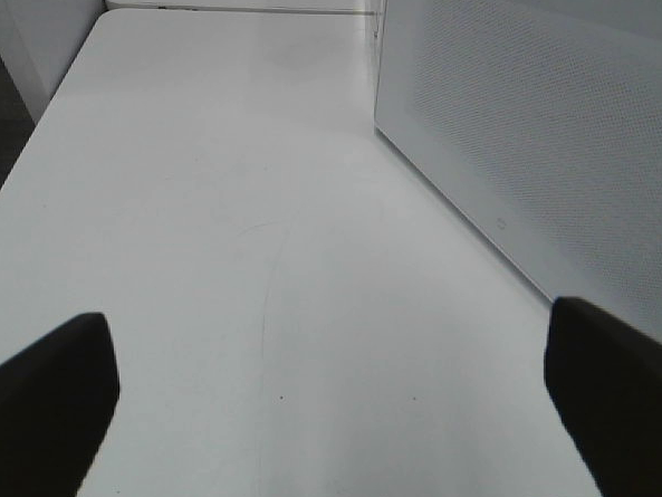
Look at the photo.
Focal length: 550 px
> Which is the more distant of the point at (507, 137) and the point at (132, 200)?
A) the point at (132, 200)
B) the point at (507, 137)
A) the point at (132, 200)
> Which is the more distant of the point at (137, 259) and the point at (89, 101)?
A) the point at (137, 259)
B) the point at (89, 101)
B) the point at (89, 101)
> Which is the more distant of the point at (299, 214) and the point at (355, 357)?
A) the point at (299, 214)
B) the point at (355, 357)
A) the point at (299, 214)
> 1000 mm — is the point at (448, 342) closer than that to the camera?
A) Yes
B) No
A) Yes
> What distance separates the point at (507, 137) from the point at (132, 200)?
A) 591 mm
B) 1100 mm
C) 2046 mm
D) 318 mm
D) 318 mm
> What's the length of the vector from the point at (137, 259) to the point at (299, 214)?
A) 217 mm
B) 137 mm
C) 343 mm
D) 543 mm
B) 137 mm
